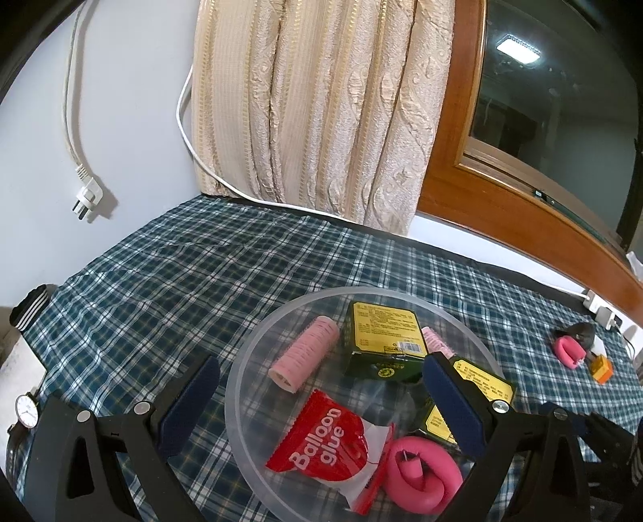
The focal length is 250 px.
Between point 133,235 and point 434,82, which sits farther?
point 133,235

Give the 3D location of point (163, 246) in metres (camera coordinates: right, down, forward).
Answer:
(-0.229, -0.051, 0.300)

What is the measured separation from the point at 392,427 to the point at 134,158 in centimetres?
47.9

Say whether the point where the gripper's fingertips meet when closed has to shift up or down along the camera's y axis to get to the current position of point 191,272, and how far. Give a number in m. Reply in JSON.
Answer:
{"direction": "up", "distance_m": 0.046}

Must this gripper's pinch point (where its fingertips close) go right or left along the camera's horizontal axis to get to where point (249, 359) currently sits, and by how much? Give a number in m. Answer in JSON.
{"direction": "left", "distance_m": 0.052}

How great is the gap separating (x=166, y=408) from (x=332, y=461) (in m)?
0.102

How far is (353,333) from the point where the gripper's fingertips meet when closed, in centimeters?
5.8

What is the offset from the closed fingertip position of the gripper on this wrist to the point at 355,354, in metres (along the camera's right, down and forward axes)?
(0.023, 0.017, 0.040)

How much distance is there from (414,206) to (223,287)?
0.329 metres

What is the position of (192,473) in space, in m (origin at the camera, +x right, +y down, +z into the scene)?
(-0.087, 0.127, 0.109)

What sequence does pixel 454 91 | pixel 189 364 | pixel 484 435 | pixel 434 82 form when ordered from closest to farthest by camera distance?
pixel 484 435, pixel 189 364, pixel 434 82, pixel 454 91

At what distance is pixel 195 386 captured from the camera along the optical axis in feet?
0.255

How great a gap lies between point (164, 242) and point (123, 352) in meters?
0.199

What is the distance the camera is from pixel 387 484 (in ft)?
0.356

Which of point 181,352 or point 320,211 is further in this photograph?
point 320,211

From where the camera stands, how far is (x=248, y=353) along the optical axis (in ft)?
0.542

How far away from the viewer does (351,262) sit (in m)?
0.335

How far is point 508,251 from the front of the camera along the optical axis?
387mm

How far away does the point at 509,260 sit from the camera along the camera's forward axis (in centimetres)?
39.3

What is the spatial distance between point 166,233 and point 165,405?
0.355 meters

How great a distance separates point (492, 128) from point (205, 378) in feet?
2.066

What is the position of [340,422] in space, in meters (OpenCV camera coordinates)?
(0.011, 0.087, 0.136)

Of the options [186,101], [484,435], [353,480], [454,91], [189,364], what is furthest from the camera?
[186,101]

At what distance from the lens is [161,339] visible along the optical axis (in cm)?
18.6

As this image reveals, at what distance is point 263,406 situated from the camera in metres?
0.162

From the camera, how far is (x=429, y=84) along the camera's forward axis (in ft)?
0.791

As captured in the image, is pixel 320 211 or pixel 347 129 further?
pixel 320 211
